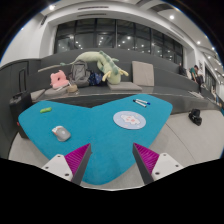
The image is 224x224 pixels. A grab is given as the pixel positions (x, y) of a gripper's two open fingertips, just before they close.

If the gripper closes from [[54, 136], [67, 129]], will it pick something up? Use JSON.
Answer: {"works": true}

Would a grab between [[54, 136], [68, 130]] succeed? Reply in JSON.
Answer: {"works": true}

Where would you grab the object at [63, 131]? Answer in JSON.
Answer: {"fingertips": [[54, 138], [67, 129]]}

